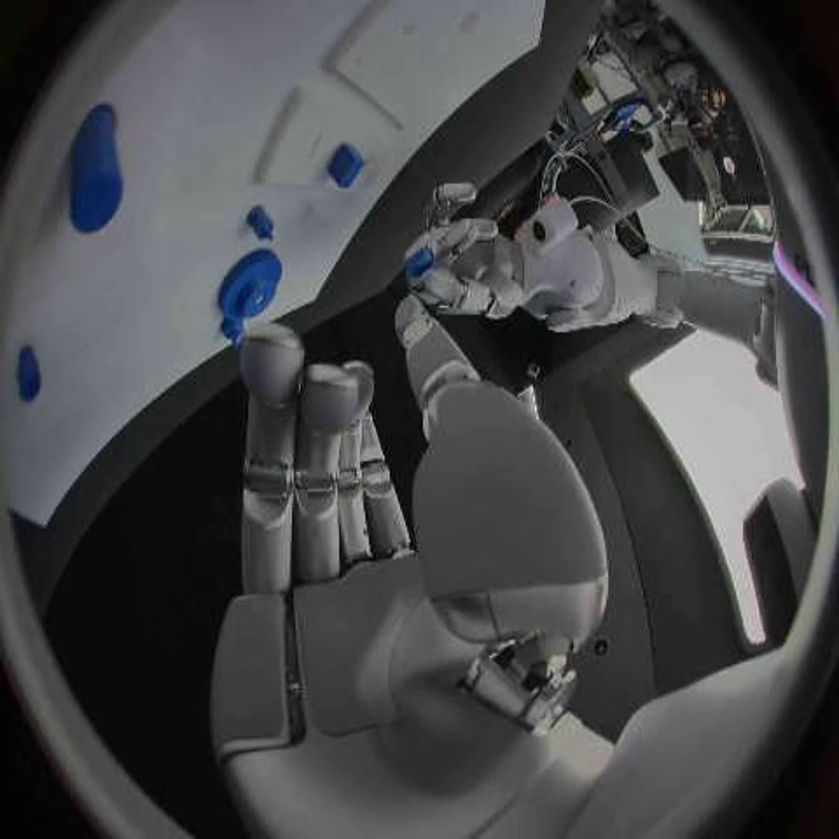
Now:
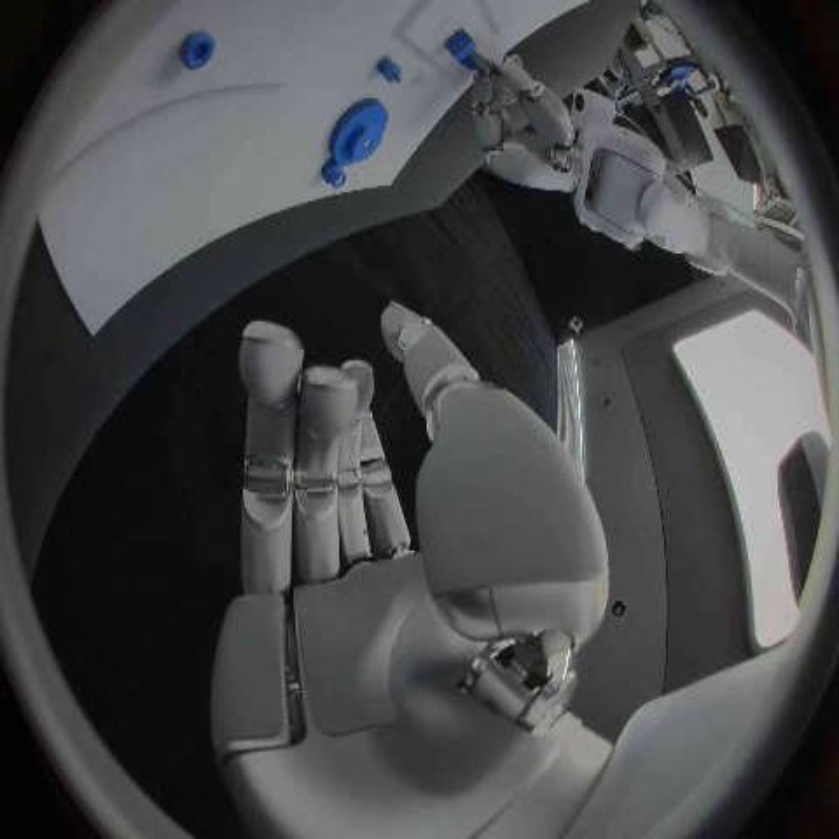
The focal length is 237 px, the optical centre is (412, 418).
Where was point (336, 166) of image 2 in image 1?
[234, 324]
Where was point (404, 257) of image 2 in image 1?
[355, 336]
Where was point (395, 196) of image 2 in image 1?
[325, 305]
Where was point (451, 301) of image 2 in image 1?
[405, 374]
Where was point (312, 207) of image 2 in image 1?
[224, 352]
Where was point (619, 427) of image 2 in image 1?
[584, 465]
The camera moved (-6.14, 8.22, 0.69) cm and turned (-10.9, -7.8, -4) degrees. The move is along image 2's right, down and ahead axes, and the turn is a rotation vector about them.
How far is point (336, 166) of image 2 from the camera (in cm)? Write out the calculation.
In image 1: (234, 324)
Lens distortion: too large to triangulate
Estimated depth ≈ 17.1 cm
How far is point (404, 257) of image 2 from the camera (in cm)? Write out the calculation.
In image 1: (355, 336)
Lens distortion: too large to triangulate
Estimated depth ≈ 106.1 cm
